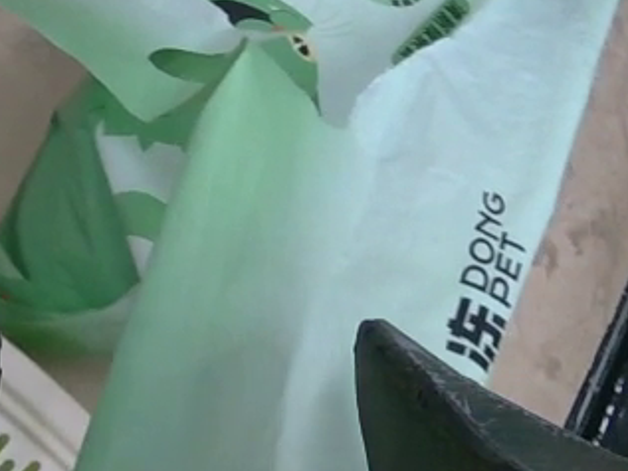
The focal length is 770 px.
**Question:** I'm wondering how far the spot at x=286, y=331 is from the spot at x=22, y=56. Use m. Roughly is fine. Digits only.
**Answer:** 0.24

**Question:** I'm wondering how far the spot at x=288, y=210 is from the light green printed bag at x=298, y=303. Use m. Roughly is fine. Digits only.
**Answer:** 0.02

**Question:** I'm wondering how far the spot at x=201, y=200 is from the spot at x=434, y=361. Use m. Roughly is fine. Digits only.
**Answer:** 0.07

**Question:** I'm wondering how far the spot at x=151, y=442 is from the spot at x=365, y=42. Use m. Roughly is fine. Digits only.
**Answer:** 0.17

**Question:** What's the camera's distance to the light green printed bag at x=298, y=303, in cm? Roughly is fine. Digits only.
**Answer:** 18

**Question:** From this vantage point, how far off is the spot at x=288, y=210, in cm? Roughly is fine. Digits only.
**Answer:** 18

